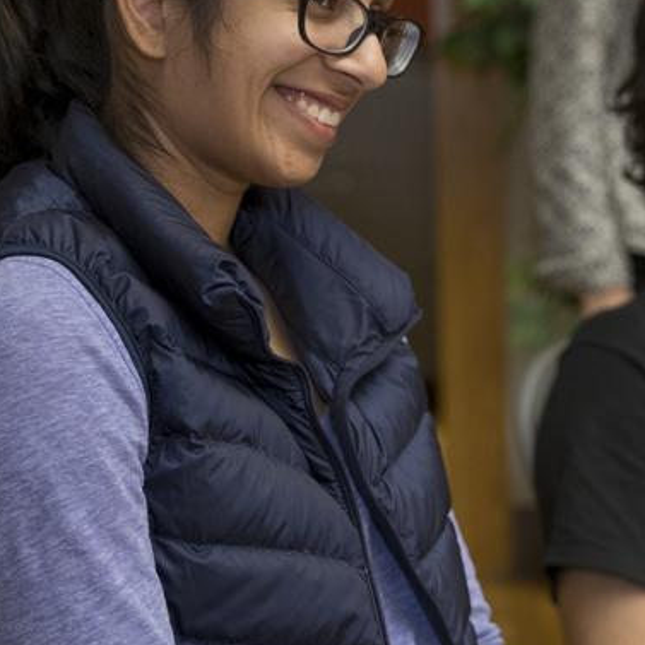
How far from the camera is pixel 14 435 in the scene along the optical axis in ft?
3.42

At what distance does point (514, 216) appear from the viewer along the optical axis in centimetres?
416

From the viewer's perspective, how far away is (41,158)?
1.27m

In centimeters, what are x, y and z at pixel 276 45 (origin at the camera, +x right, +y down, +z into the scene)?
(-3, -19, 121)

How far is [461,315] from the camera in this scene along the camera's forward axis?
4216 mm

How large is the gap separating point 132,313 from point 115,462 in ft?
0.33

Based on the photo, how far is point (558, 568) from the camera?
1.62m

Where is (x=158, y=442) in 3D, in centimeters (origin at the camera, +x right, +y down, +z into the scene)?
(-10, 8, 112)

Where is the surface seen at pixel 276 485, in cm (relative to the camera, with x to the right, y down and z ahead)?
(-3, 11, 115)

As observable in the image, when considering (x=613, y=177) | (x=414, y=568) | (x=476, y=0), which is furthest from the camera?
(x=476, y=0)

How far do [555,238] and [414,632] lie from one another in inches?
66.9

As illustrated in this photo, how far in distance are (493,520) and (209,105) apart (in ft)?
10.2

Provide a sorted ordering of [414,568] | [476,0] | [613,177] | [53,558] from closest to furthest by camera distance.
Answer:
[53,558] < [414,568] < [613,177] < [476,0]

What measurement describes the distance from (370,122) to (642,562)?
4.54 m

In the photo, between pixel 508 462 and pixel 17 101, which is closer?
pixel 17 101

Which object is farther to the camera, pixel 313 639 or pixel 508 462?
pixel 508 462

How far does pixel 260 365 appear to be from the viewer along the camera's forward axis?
121cm

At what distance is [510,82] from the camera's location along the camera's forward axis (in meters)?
3.87

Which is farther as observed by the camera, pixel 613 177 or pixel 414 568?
pixel 613 177

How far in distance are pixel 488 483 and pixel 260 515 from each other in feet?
10.3

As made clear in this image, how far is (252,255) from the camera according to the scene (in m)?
1.42

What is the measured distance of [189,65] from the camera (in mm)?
1225

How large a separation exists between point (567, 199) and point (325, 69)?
1727mm
